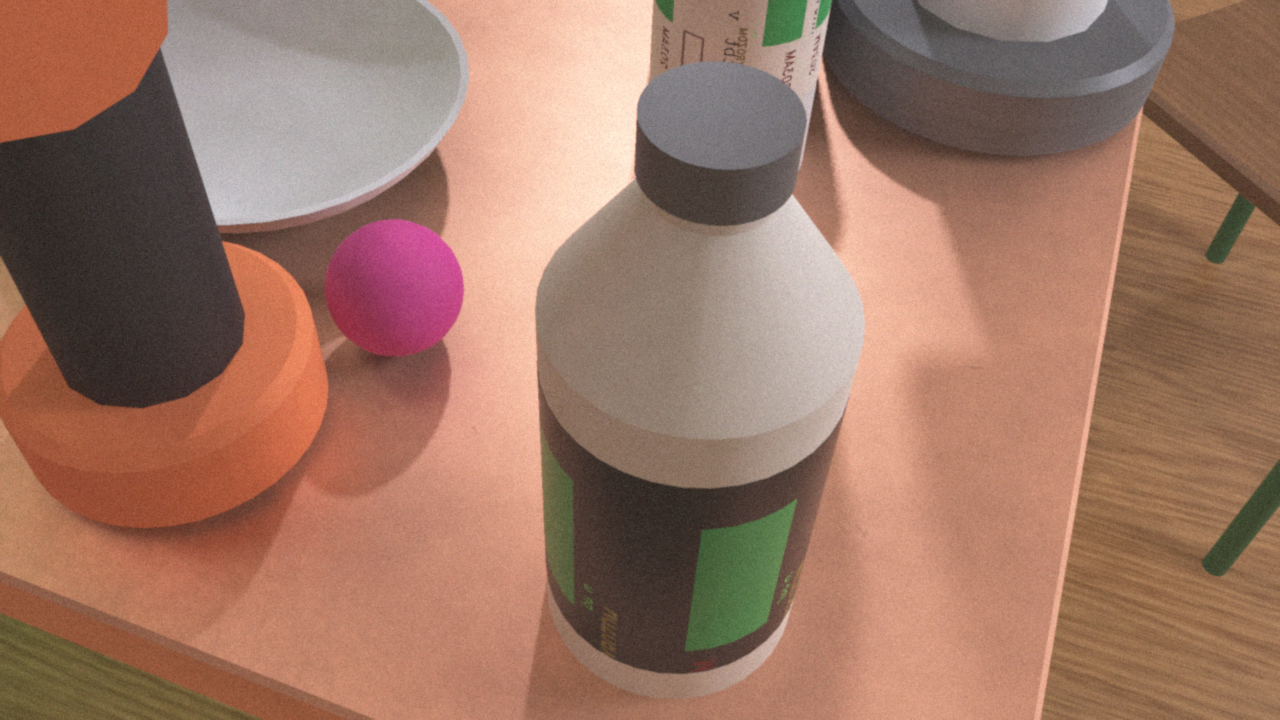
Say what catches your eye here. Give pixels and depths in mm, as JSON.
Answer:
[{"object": "bowl", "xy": [310, 100], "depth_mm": 463}, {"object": "bottle", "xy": [691, 391], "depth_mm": 225}]

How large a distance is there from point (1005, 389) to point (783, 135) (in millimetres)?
208

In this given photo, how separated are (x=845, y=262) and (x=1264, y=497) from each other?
1.06 meters

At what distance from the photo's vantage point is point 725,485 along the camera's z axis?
0.790 feet

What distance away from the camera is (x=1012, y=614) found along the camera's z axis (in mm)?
336

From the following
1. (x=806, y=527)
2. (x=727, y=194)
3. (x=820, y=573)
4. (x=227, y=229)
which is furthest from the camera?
(x=227, y=229)

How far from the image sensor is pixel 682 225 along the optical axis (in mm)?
217

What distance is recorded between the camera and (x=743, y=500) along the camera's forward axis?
0.808 ft

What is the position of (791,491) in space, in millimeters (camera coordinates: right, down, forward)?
(32, 28, 254)

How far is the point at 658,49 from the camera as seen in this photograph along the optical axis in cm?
41.2

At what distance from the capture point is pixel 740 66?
0.724 ft

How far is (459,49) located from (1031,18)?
21.2 centimetres

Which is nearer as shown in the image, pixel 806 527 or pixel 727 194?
pixel 727 194

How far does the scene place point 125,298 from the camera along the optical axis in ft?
0.98

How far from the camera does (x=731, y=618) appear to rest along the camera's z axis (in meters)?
0.29

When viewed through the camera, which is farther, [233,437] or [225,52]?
[225,52]

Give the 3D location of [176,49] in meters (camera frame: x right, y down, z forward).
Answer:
(-0.179, -0.120, 0.466)

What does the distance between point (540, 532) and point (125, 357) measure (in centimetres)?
12.1
